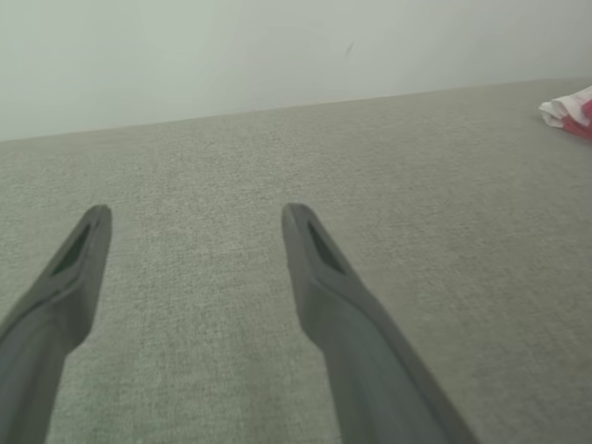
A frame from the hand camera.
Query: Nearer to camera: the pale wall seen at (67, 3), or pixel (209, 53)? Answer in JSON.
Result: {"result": "pale wall seen at (67, 3)"}
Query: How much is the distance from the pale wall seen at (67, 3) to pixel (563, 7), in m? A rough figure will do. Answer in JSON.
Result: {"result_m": 0.62}
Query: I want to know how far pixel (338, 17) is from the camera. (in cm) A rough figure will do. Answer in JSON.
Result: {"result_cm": 54}
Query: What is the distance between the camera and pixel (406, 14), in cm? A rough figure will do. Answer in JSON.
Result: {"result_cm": 56}
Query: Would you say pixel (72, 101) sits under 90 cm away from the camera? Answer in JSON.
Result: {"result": true}
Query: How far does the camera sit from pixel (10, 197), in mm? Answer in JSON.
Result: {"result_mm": 247}
